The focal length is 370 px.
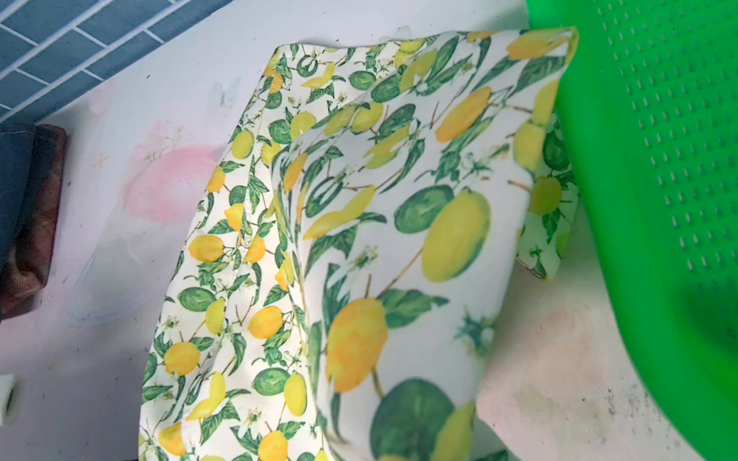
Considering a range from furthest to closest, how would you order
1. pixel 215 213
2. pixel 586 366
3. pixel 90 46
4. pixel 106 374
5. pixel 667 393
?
1. pixel 90 46
2. pixel 106 374
3. pixel 215 213
4. pixel 586 366
5. pixel 667 393

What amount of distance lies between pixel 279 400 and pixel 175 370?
0.09 meters

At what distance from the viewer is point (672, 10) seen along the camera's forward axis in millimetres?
204

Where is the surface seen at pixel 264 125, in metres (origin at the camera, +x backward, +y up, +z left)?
(-0.338, 0.085, 0.087)

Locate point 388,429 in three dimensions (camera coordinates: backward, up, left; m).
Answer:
(-0.077, -0.039, -0.005)

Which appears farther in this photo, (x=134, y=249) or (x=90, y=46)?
(x=90, y=46)

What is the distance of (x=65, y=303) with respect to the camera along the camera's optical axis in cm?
45.9

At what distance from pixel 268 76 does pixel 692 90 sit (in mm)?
328

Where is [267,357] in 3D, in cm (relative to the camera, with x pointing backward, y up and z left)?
(-27.8, -8.5, 6.9)

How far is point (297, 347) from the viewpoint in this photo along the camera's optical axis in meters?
0.27

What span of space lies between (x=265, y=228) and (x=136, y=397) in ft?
0.64

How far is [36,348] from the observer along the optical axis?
46.4 cm

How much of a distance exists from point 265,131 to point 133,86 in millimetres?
270

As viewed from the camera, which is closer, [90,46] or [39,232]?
[39,232]

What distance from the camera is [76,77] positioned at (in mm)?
580

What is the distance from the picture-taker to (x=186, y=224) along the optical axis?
390mm

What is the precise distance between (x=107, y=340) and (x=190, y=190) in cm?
15.9

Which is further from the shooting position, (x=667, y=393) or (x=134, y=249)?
(x=134, y=249)

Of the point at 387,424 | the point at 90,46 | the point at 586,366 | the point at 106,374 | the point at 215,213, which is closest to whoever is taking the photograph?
the point at 387,424

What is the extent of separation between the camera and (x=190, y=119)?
429 millimetres

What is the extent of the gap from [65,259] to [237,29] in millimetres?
314

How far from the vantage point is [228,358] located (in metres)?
0.29

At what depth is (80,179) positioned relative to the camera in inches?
19.97
